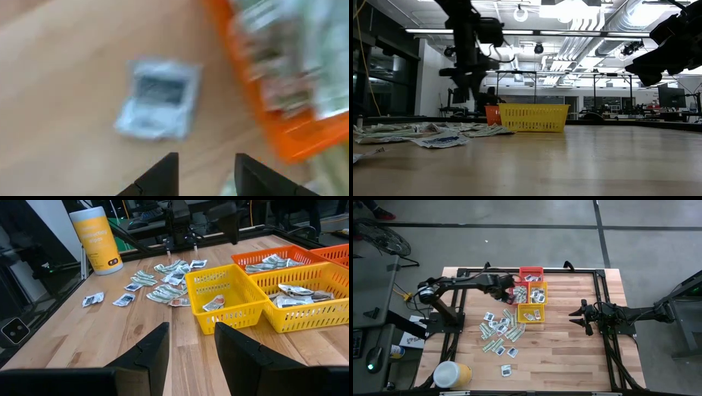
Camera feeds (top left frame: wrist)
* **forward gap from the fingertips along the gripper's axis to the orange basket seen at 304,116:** 0.044 m
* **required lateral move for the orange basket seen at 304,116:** Right
